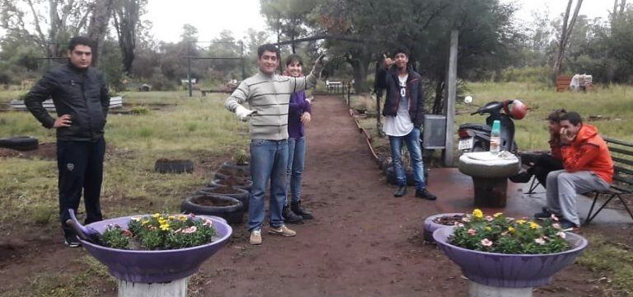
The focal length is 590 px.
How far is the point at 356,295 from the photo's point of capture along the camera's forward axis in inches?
149

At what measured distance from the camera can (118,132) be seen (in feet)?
41.6

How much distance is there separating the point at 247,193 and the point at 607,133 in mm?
8843

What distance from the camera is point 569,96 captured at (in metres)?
22.6

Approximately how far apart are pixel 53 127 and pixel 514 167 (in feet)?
13.2

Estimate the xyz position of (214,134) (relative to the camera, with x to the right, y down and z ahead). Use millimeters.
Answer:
(-2219, -314, 12945)

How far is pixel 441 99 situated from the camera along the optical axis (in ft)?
30.6

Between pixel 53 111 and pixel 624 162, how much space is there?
14.9m

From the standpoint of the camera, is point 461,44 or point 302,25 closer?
point 461,44

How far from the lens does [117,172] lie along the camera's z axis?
26.6 feet

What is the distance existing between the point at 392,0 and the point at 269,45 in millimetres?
3795

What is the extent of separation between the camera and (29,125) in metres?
13.2

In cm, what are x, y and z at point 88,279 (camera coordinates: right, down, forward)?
(-154, 88, 402)

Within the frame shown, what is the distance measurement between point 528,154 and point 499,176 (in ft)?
2.57

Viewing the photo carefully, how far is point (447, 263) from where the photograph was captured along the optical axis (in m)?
4.37

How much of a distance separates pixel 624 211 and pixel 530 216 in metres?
1.02

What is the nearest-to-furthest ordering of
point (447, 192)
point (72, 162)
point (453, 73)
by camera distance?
1. point (72, 162)
2. point (447, 192)
3. point (453, 73)

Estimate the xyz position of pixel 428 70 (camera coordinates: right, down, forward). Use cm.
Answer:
(171, -119, 910)

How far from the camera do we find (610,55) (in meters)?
20.8

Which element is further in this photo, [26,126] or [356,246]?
[26,126]

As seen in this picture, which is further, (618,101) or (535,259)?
(618,101)

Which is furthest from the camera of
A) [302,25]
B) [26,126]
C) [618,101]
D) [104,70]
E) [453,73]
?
[302,25]

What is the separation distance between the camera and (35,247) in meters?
4.84
